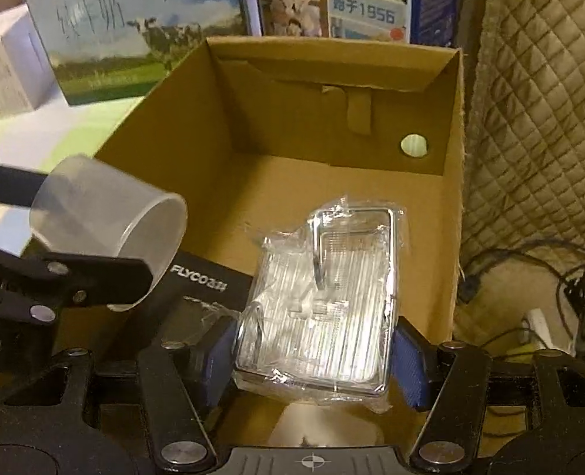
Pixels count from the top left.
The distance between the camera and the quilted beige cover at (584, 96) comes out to 46 centimetres.
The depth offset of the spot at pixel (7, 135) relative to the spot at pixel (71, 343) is 28 centimetres.
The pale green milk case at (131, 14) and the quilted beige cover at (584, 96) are 57 centimetres apart.
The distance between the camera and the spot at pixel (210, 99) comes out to 37 centimetres.
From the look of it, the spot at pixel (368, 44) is 30 centimetres from the camera.
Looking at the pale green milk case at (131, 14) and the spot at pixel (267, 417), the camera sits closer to the spot at pixel (267, 417).
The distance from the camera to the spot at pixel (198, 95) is 35 centimetres.
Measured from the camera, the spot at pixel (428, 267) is 32 centimetres away.
